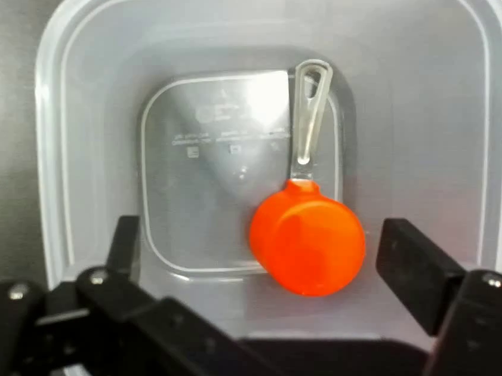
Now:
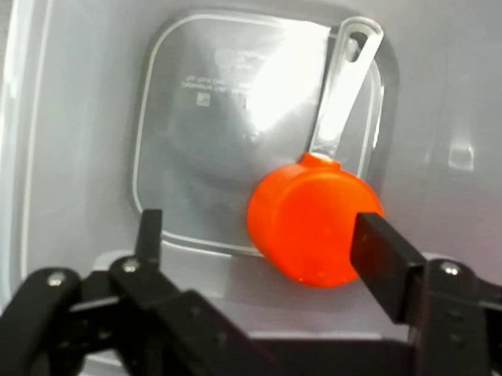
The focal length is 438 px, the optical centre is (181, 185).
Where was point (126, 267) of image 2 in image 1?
on the gripper
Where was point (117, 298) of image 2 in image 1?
on the gripper
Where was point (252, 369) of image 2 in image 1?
on the gripper
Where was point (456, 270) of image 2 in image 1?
on the gripper
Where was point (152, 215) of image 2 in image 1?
on the gripper
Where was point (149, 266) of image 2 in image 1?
on the gripper
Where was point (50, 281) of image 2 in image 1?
on the gripper
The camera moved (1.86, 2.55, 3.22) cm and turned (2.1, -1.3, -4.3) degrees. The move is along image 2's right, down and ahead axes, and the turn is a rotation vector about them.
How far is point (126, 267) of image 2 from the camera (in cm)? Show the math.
In image 1: it moves with the camera, so can't triangulate
Depth ~ 11.7 cm
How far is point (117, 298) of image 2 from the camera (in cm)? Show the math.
In image 1: it moves with the camera, so can't triangulate
Depth ~ 11.2 cm
